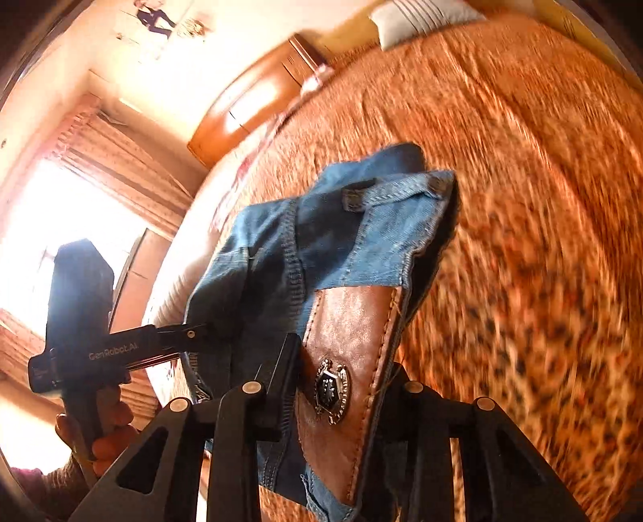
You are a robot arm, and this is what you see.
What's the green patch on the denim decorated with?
The patch is brown, not green, and it has a dark metal emblem on it.
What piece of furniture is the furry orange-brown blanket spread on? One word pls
Bed
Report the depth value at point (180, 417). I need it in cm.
6cm
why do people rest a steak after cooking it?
Resting lets the juices settle back into the meat so fewer run out when it's cut.
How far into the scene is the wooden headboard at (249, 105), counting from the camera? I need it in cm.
159cm
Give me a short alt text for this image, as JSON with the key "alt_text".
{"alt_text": "A black gripper holding a folded denim item with a brown patch over a bed in a sunlit room"}
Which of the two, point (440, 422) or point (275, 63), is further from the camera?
point (275, 63)
